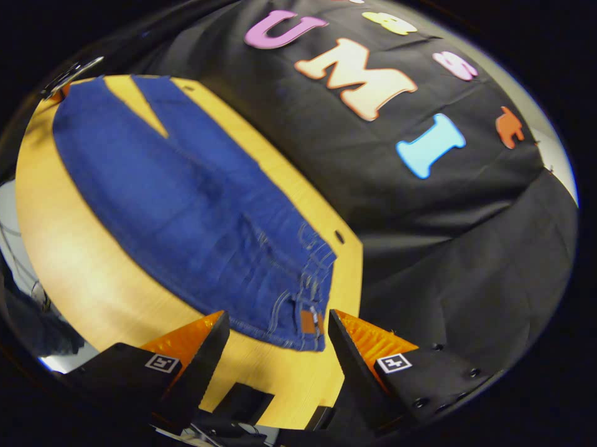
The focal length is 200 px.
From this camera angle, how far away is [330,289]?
40.6cm

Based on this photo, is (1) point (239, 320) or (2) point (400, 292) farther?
(2) point (400, 292)

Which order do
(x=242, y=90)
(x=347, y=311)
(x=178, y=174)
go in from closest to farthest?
(x=178, y=174) → (x=347, y=311) → (x=242, y=90)

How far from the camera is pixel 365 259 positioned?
2.871 ft

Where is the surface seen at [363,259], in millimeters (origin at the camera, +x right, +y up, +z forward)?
(304, -189, 876)

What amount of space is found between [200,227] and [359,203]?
1.962ft

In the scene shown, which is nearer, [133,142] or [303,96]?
[133,142]

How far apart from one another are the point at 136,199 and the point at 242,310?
0.224m

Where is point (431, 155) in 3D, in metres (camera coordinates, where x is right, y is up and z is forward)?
(0.468, 0.269, 0.543)

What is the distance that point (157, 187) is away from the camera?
237 mm

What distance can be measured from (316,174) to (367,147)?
8.43 inches

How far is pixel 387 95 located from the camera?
465 mm

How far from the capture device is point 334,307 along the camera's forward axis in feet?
1.290

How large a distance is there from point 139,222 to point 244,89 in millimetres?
657

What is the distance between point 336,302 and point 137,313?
15.19 inches

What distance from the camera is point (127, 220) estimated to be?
0.177 m

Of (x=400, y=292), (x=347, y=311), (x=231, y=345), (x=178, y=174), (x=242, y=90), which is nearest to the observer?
(x=231, y=345)

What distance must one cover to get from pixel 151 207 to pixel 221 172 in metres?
0.198

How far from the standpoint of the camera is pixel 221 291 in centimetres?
22.6

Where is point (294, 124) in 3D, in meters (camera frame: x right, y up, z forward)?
(-0.007, 0.381, 0.598)

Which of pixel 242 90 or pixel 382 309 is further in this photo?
pixel 382 309

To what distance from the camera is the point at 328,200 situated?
74.6cm

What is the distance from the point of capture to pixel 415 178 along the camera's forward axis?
608 mm
